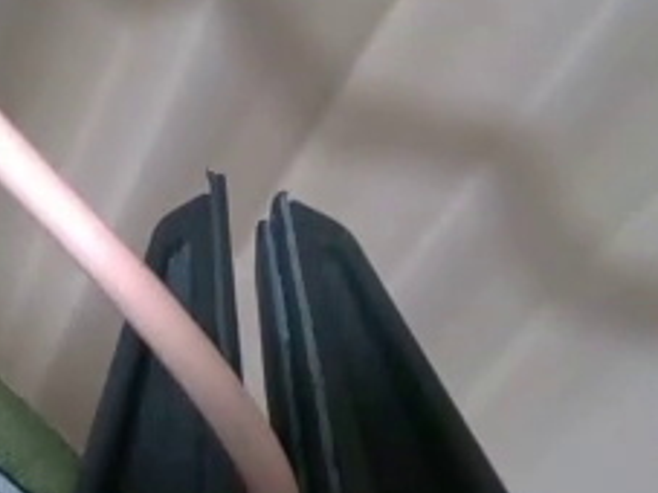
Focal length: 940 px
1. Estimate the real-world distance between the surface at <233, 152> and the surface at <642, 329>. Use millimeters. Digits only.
276
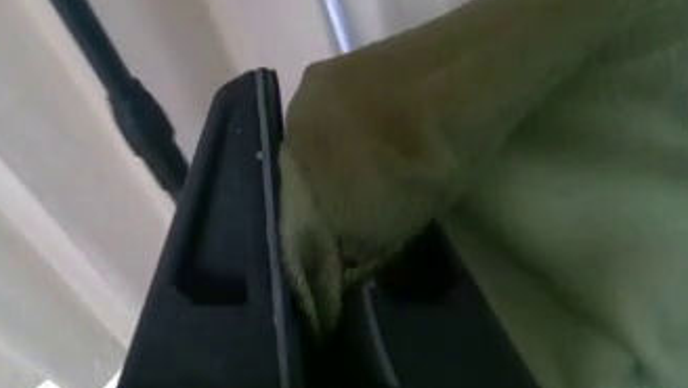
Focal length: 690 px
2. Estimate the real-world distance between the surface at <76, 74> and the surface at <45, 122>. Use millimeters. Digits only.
72
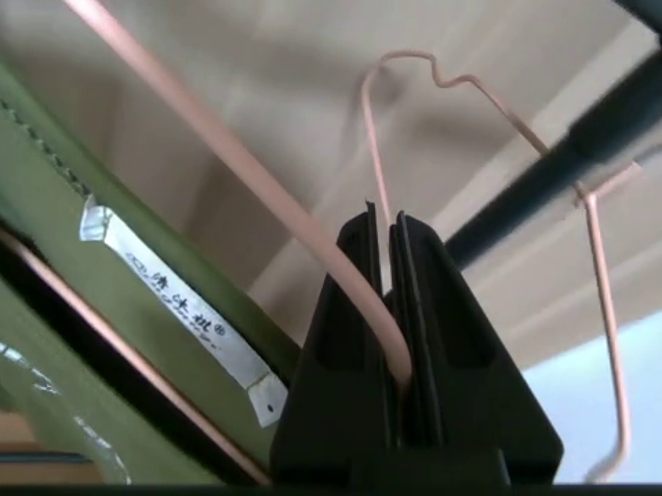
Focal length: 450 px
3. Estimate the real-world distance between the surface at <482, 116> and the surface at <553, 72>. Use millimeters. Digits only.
80
